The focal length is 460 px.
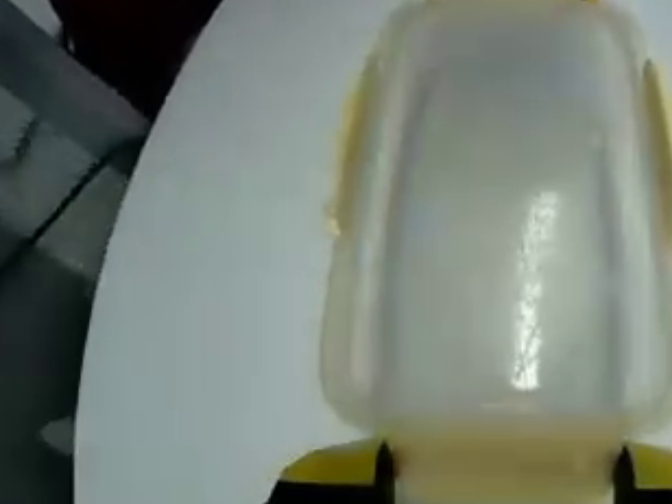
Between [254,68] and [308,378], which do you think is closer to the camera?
[308,378]

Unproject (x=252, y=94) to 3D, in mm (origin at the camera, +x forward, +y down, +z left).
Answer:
(291, -100, 61)

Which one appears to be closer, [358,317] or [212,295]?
[358,317]

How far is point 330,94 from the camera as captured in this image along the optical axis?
0.270 m

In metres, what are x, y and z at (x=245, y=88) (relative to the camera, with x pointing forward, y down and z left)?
(0.296, -0.106, 0.067)

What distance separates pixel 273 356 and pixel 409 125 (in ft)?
0.415

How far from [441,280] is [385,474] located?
0.313 feet

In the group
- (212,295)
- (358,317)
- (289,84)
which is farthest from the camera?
(289,84)

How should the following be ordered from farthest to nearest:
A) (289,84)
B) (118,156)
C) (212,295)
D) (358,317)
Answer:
(118,156), (289,84), (212,295), (358,317)

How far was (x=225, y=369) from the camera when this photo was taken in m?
0.226

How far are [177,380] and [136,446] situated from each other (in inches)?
1.97

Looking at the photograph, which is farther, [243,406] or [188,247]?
[188,247]

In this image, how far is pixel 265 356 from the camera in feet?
0.728

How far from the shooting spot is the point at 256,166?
10.45 inches

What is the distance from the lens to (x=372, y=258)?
0.194 meters

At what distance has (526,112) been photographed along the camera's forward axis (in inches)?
7.35

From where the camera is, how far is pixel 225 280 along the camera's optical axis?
0.244 m

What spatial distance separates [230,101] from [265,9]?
95 millimetres

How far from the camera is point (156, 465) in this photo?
221 mm

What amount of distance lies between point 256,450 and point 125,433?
0.295 feet

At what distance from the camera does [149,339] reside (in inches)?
9.75

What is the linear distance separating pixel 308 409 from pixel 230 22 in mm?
292

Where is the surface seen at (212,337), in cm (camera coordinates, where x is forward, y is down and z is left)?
(23.5, 4.3, 6.7)
